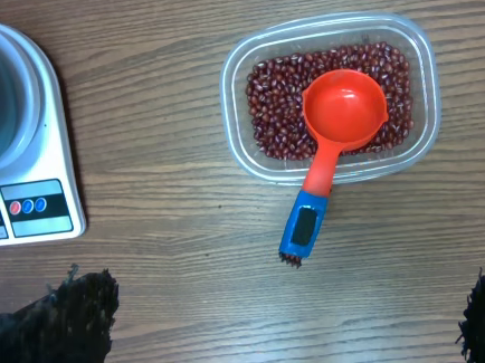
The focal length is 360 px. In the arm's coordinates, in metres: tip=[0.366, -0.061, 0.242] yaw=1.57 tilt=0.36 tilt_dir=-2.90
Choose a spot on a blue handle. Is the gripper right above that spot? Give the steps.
Blue handle: at (303, 225)
Going straight down, the gripper lands at: (318, 190)
Gap right in the image ≈ -0.011 m
Gap up in the image ≈ -0.023 m
Image right, in the arm's axes = (cos(yaw), sin(yaw)) = (cos(1.57), sin(1.57)) = (0.001, 1.000)
Image up, in the arm's axes = (-sin(yaw), cos(yaw)) = (-1.000, 0.001)
Move = gap right * image right + gap up * image up = -0.011 * (0.001, 1.000) + (-0.023) * (-1.000, 0.001) = (0.023, -0.011) m
Goal = tip + move = (0.366, -0.061) + (0.023, -0.011) = (0.389, -0.072) m
Length of the move = sqrt(0.023^2 + (-0.011)^2) = 0.025 m
Lined up (within 0.02 m)? 0.025 >= 0.02, so no
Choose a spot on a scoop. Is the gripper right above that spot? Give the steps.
Scoop: at (342, 96)
Going straight down, the gripper lands at: (318, 190)
Gap right in the image ≈ 0.017 m
Gap up in the image ≈ 0.070 m
Image right, in the arm's axes = (cos(yaw), sin(yaw)) = (cos(1.57), sin(1.57)) = (0.001, 1.000)
Image up, in the arm's axes = (-sin(yaw), cos(yaw)) = (-1.000, 0.001)
Move = gap right * image right + gap up * image up = 0.017 * (0.001, 1.000) + 0.070 * (-1.000, 0.001) = (-0.070, 0.017) m
Goal = tip + move = (0.366, -0.061) + (-0.070, 0.017) = (0.296, -0.044) m
Length of the move = sqrt((-0.070)^2 + 0.017^2) = 0.072 m
Lined up (within 0.02 m)? 0.072 >= 0.02, so no
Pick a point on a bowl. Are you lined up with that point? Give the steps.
Bowl: at (320, 32)
Going straight down, the gripper lands at: (318, 190)
Gap right in the image ≈ 0.000 m
Gap up in the image ≈ 0.115 m
Image right, in the arm's axes = (cos(yaw), sin(yaw)) = (cos(1.57), sin(1.57)) = (0.001, 1.000)
Image up, in the arm's axes = (-sin(yaw), cos(yaw)) = (-1.000, 0.001)
Move = gap right * image right + gap up * image up = 0.000 * (0.001, 1.000) + 0.115 * (-1.000, 0.001) = (-0.115, 0.000) m
Goal = tip + move = (0.366, -0.061) + (-0.115, 0.000) = (0.251, -0.061) m
Length of the move = sqrt((-0.115)^2 + 0.000^2) = 0.115 m
Lined up (within 0.02 m)? 0.115 >= 0.02, so no
